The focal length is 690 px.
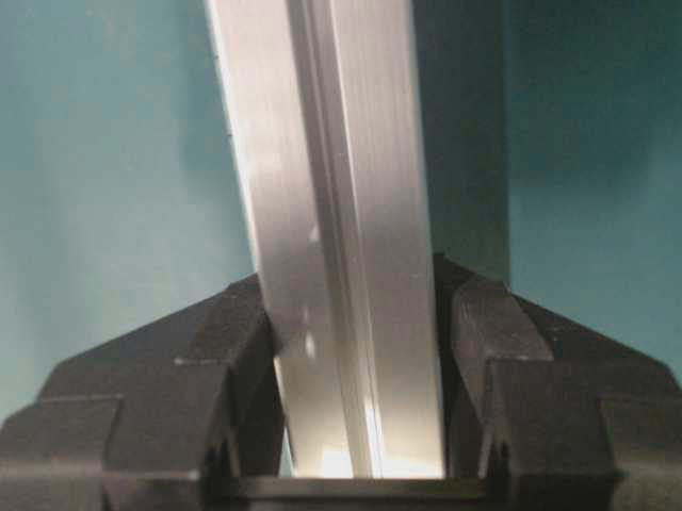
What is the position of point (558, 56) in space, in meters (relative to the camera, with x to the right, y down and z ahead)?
(0.054, -0.050, 0.167)

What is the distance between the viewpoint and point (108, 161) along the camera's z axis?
17.7 cm

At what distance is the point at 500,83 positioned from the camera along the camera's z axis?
6.68 inches

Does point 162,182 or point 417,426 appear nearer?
point 417,426

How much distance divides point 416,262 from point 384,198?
0.47 inches

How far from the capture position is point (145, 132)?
17.4 cm

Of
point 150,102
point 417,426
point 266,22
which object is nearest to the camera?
point 266,22

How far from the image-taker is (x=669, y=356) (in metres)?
0.20

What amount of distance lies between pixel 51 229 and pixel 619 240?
0.498 feet

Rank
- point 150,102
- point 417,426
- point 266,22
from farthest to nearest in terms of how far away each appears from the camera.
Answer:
point 150,102 → point 417,426 → point 266,22

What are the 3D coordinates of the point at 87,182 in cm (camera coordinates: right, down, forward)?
(-6.4, -2.1, 17.9)

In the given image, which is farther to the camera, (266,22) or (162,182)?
(162,182)

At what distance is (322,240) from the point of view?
11.3 cm

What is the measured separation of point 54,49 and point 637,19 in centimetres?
13.9

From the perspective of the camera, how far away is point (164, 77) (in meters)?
0.17

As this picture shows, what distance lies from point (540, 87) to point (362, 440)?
0.322 ft

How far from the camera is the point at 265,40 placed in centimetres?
10.4

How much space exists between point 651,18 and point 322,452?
0.13 m

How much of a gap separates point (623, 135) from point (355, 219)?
3.80 inches

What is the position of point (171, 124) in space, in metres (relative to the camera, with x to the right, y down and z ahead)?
(-0.041, -0.035, 0.173)

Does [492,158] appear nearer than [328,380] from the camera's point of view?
No

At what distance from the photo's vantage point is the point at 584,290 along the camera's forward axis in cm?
19.2

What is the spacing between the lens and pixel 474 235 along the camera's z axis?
186mm
